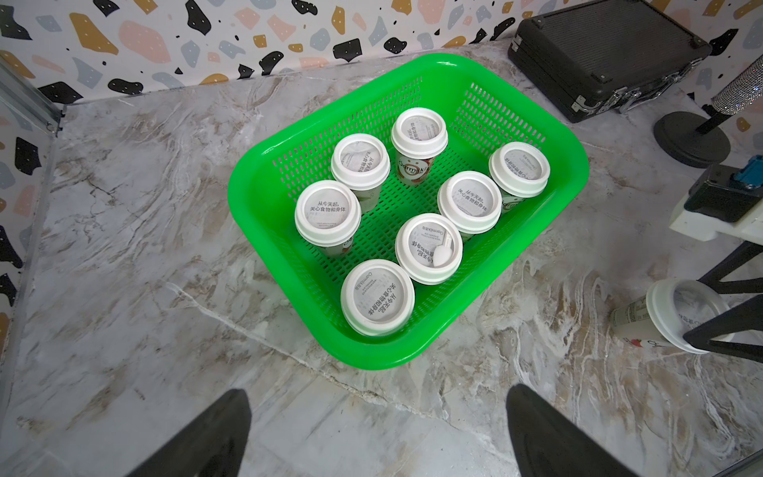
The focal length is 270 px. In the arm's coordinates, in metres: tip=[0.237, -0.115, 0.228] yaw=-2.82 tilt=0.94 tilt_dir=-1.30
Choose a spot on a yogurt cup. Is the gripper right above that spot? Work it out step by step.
Yogurt cup: pixel (327, 214)
Where the gripper would land: (363, 395)
Error right in the picture: about -0.046 m
Error up in the picture: about 0.164 m
Picture right, in the arm's axes = (cos(yaw), sin(yaw)) = (cos(-2.82), sin(-2.82)) = (-0.949, -0.316)
Picture up, in the arm's axes = (-sin(yaw), cos(yaw)) = (0.316, -0.949)
Move = error right * picture right + error up * picture up = -0.046 * (-0.949, -0.316) + 0.164 * (0.316, -0.949) = (0.095, -0.141) m
Goal = tip + move = (0.237, -0.115) + (0.095, -0.141) = (0.332, -0.256) m
Length of the move = sqrt(0.095^2 + (-0.141)^2) = 0.170 m
Lined up (within 0.02 m)? 0.170 >= 0.02, so no
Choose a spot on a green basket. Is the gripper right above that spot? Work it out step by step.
Green basket: pixel (488, 115)
Where the gripper would land: (363, 395)
Error right in the picture: about 0.170 m
Error up in the picture: about 0.336 m
Picture right, in the arm's axes = (cos(yaw), sin(yaw)) = (cos(-2.82), sin(-2.82)) = (-0.949, -0.316)
Picture up, in the arm's axes = (-sin(yaw), cos(yaw)) = (0.316, -0.949)
Move = error right * picture right + error up * picture up = 0.170 * (-0.949, -0.316) + 0.336 * (0.316, -0.949) = (-0.055, -0.373) m
Goal = tip + move = (0.237, -0.115) + (-0.055, -0.373) = (0.182, -0.488) m
Length of the move = sqrt((-0.055)^2 + (-0.373)^2) = 0.377 m
Lined up (within 0.02 m)? 0.377 >= 0.02, so no
